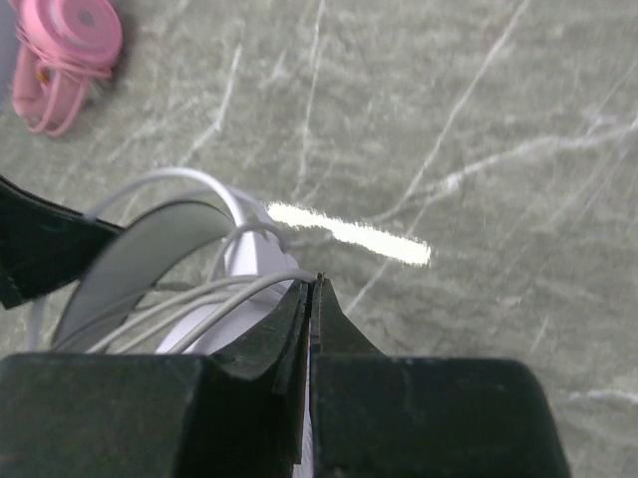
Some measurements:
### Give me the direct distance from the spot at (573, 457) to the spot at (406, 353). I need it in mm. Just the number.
128

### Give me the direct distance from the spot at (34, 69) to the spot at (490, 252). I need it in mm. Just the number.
650

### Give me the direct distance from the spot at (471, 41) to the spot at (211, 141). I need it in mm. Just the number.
280

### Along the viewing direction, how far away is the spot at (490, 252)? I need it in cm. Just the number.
30.2

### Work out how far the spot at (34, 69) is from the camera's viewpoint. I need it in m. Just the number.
0.553

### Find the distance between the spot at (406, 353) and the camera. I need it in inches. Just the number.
12.4

